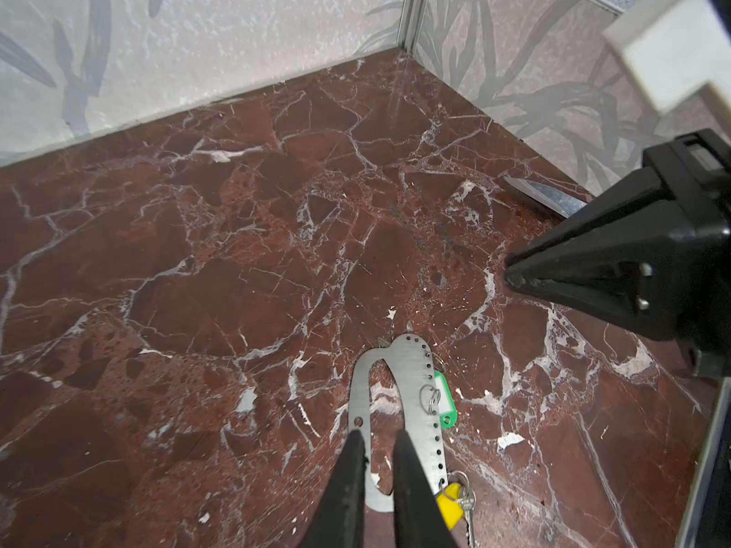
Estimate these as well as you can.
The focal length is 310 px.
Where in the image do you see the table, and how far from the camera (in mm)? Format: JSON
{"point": [179, 284], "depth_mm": 317}
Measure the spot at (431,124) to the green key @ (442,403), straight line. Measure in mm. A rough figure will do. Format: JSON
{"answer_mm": 418}
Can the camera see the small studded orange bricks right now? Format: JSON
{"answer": false}
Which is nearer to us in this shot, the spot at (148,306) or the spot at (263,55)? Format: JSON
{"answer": "spot at (148,306)"}
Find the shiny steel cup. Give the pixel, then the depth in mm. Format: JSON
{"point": null, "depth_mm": null}
